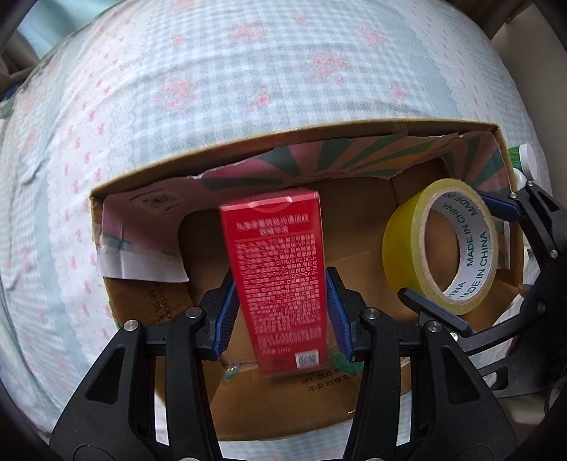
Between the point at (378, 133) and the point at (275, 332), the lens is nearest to the point at (275, 332).
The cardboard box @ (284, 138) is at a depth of 4 inches.
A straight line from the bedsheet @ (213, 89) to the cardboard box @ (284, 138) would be 6 inches long.
